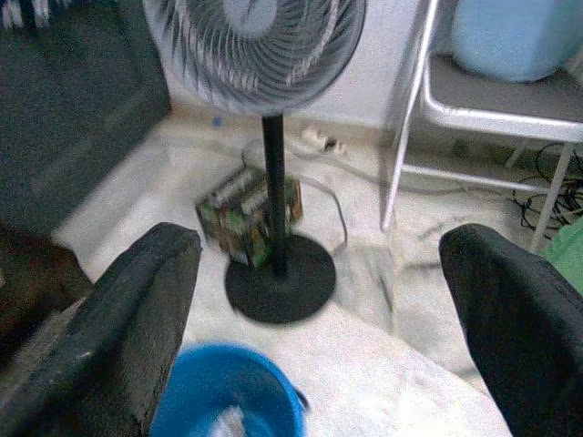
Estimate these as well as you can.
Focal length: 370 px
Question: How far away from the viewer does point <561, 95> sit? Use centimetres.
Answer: approx. 83.7 cm

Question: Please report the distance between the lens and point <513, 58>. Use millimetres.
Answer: approx. 868 mm

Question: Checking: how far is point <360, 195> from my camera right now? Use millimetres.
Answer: approx. 1201 mm

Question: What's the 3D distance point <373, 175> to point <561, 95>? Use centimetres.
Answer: approx. 55.7 cm

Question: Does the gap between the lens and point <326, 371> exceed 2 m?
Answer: no

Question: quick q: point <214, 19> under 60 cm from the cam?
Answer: yes

